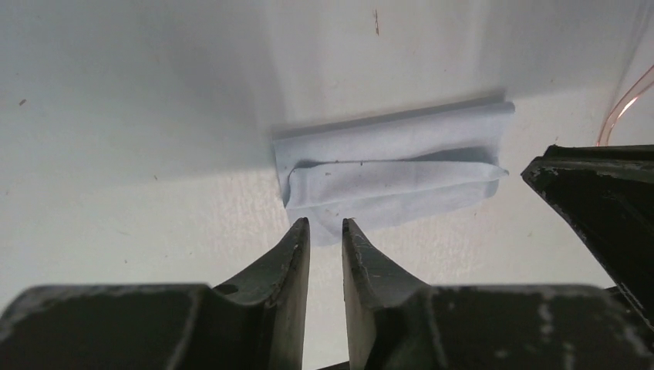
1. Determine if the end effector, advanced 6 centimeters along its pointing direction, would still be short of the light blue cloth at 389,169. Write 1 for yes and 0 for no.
0
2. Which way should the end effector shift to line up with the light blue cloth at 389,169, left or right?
right
